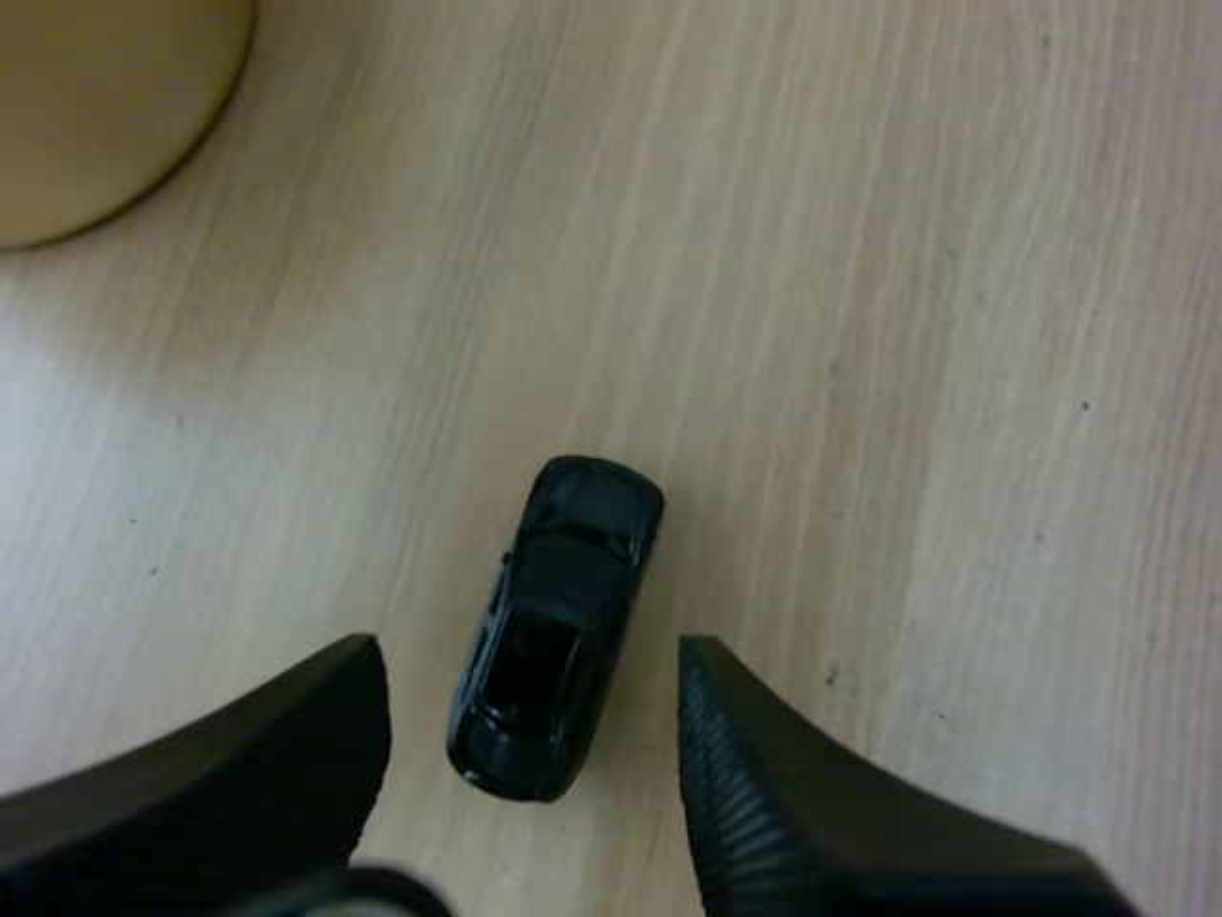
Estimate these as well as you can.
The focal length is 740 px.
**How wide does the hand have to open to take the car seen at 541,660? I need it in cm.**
About 2.6 centimetres, judging by the image.

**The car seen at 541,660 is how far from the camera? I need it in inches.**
The camera is 5.5 inches from the car seen at 541,660.

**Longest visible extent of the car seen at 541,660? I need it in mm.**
68 millimetres end to end.

